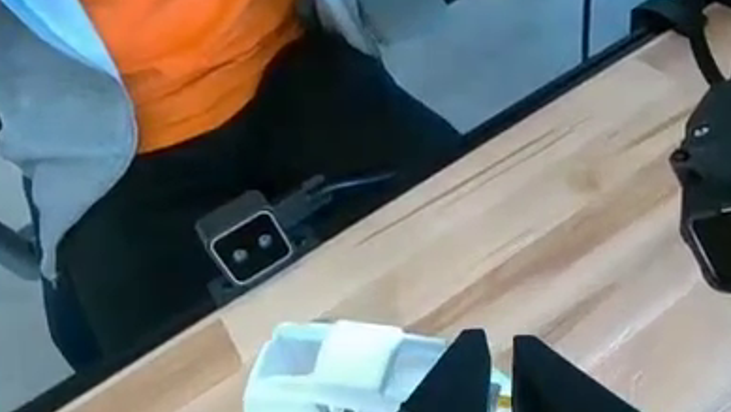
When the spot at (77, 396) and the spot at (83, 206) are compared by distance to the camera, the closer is the spot at (77, 396).
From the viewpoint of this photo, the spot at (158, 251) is 19.0 inches away.
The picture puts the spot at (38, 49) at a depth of 20.8 inches.
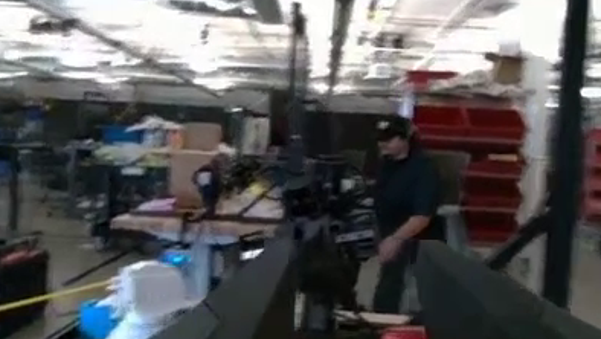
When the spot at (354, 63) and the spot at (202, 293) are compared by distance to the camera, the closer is the spot at (202, 293).
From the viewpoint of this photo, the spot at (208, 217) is 87.5 inches away.
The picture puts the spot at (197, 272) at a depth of 89.8 inches.
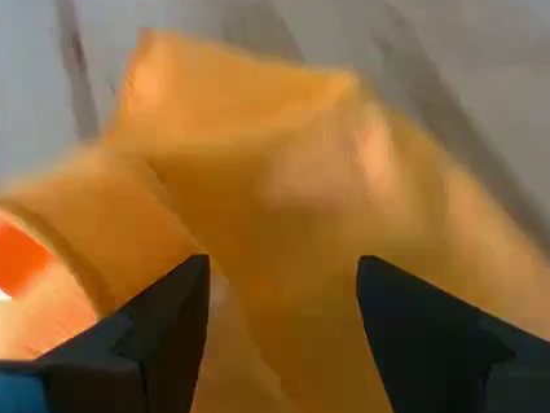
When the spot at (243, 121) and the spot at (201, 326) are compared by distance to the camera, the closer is the spot at (201, 326).
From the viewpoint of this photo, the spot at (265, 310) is 5.2 inches away.
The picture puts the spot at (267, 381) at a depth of 4.7 inches.
